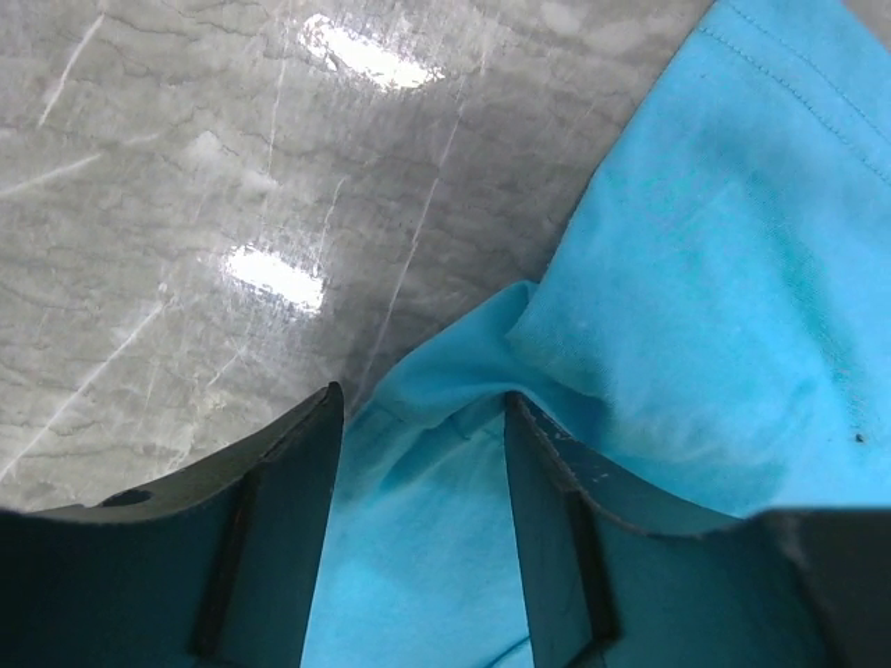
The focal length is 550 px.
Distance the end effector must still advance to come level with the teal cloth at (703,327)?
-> 1.6cm.
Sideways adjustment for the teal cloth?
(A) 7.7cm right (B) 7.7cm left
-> A
